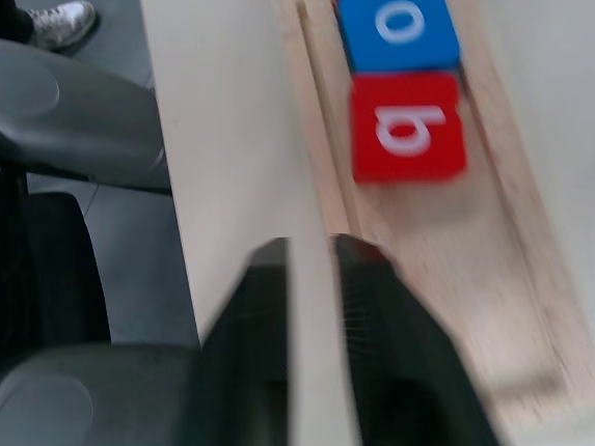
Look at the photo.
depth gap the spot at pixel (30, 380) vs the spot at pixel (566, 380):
13.7 cm
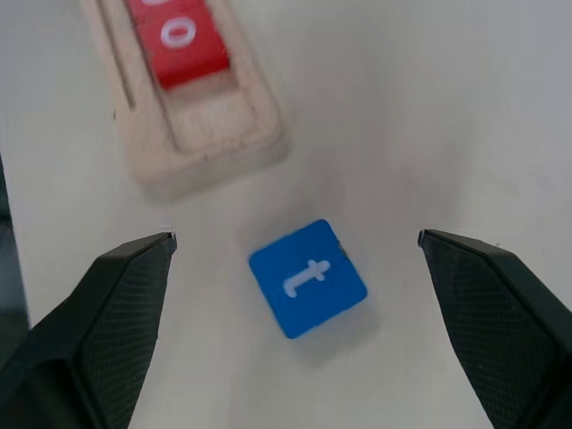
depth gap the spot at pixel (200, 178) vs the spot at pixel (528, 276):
7.3 cm
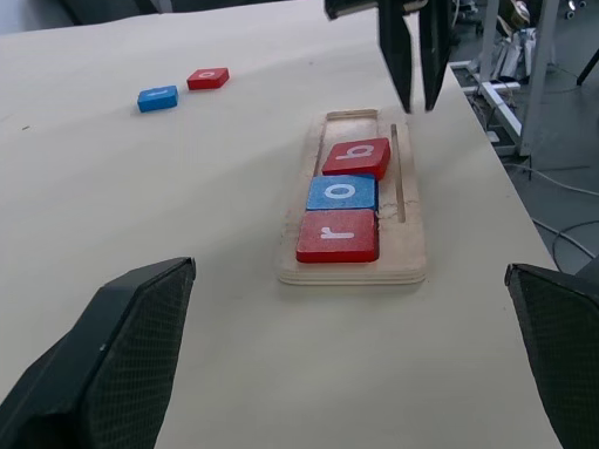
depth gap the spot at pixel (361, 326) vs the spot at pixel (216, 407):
2.7 cm
